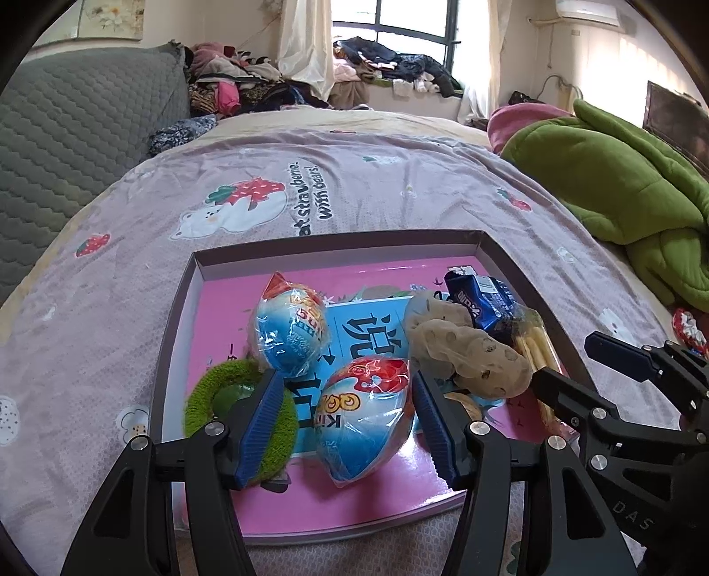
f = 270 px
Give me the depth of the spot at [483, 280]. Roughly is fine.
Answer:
Around 201mm.
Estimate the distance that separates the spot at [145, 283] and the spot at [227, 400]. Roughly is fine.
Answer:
Around 193mm.
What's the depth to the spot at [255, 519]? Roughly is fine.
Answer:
Around 111mm.
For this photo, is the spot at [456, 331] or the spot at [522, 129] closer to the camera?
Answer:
The spot at [456, 331].
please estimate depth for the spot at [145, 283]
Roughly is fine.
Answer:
Around 226mm.
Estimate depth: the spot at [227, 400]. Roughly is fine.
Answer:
Around 127mm.
